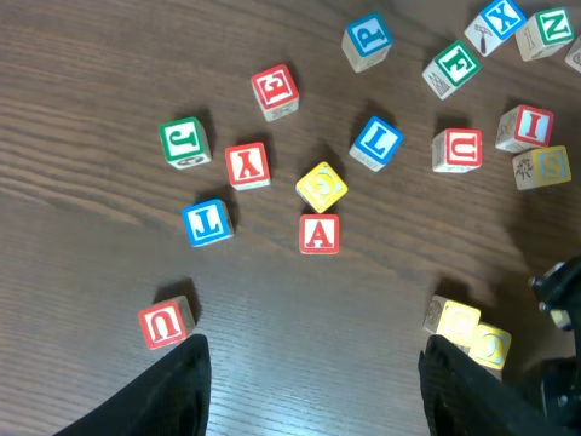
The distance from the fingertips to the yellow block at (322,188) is 0.220 metres.
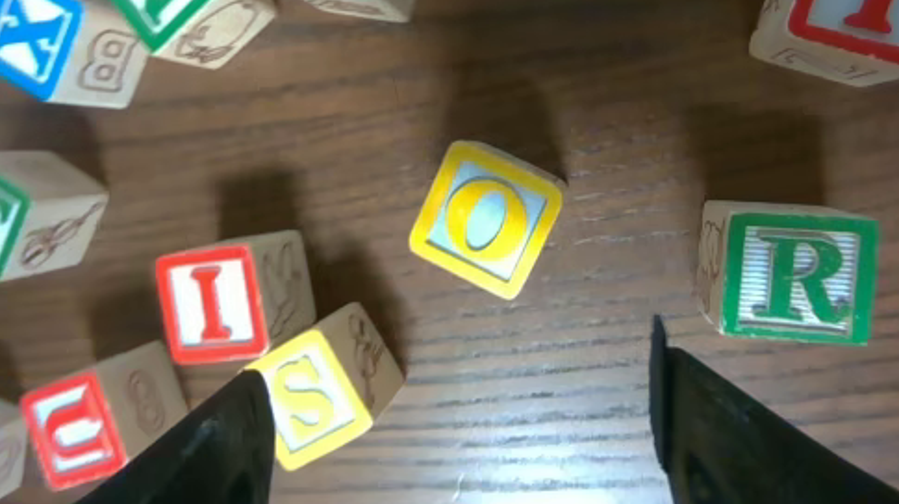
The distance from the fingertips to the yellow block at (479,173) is 0.062 metres.
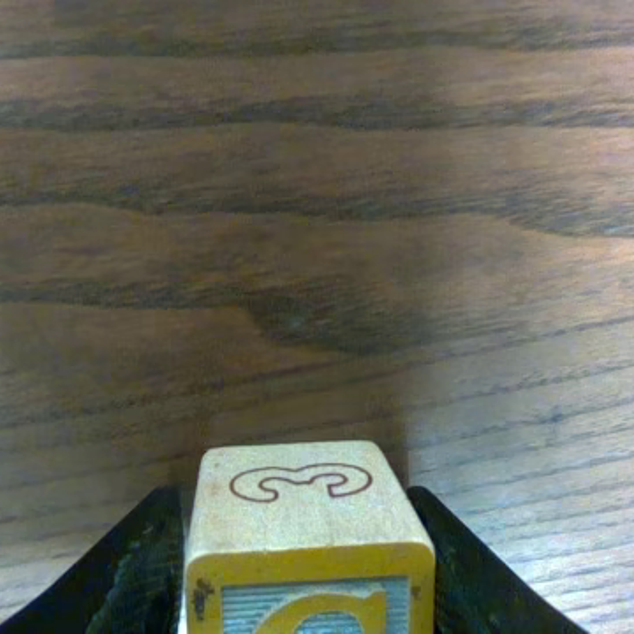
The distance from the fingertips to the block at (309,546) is 0.027 metres.
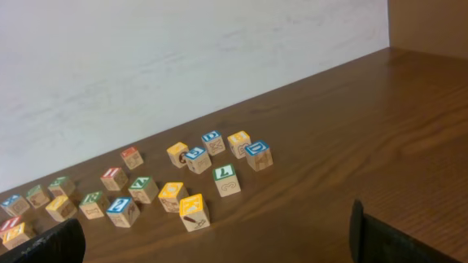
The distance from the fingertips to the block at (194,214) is 0.232 metres.
